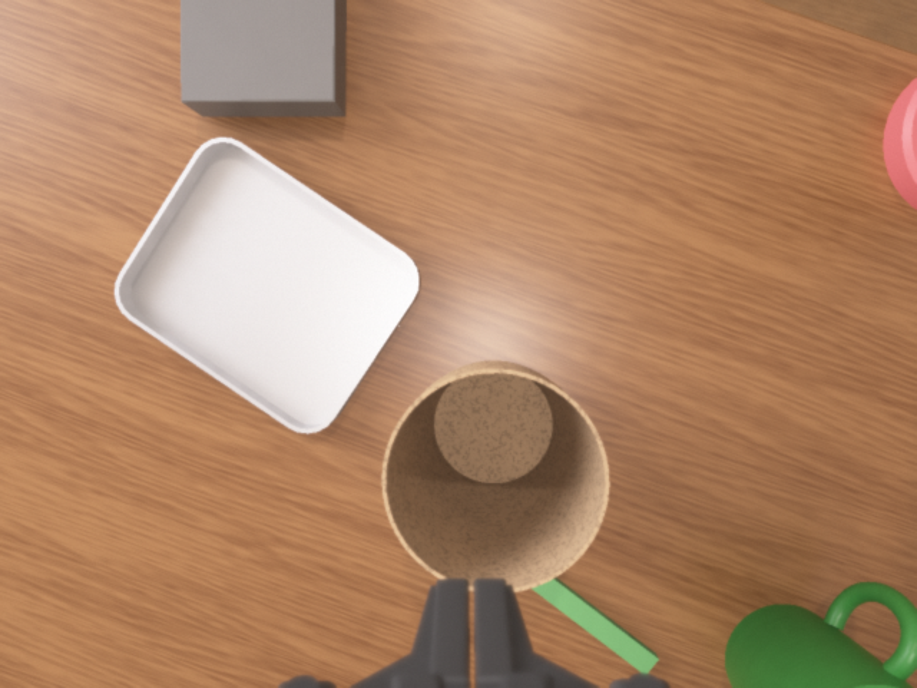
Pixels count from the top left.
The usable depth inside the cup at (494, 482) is 127mm.
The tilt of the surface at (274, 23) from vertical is 90 deg.
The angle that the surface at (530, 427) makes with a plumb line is 90 deg.
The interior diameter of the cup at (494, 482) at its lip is 82mm.
